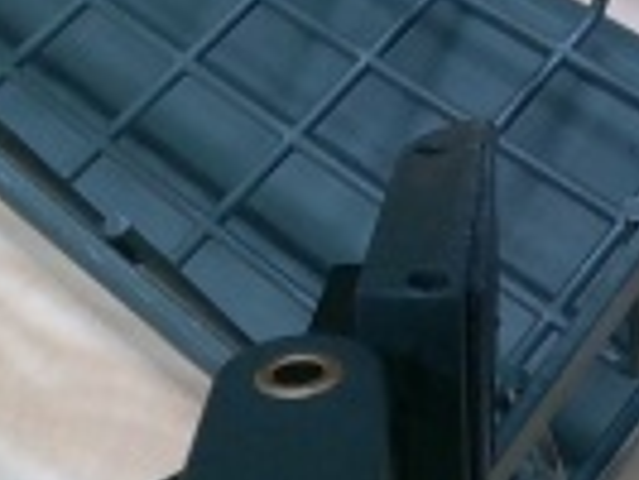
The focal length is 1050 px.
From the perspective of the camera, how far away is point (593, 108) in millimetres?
193

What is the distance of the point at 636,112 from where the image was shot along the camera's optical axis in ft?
0.629

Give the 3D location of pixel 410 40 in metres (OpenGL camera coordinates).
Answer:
(0.019, 0.041, -0.212)

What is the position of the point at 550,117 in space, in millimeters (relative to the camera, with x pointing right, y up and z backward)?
(44, 23, -194)

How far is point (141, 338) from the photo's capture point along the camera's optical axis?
0.220m

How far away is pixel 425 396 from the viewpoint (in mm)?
77

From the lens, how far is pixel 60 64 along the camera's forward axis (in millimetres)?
233

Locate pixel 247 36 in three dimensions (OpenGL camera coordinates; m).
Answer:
(-0.014, 0.043, -0.222)

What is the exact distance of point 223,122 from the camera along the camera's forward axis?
0.215 m

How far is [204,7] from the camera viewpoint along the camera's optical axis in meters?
0.230

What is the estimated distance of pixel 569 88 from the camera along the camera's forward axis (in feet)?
0.645

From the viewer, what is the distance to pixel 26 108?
0.228 meters
